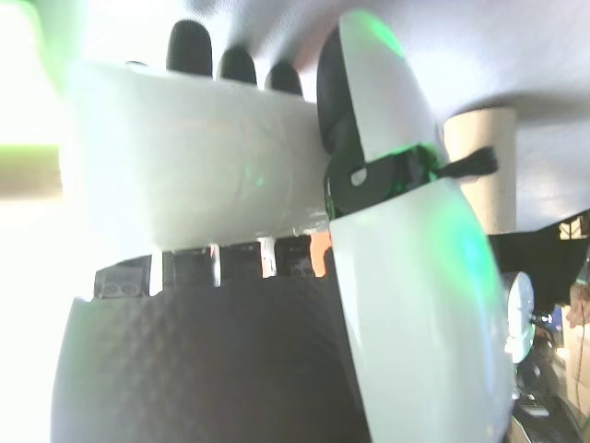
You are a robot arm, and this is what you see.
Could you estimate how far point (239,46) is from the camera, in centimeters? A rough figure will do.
11 cm
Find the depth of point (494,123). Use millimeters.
150 mm
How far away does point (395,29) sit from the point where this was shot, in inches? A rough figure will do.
4 in
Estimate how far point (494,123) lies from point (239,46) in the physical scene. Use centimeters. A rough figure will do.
13 cm
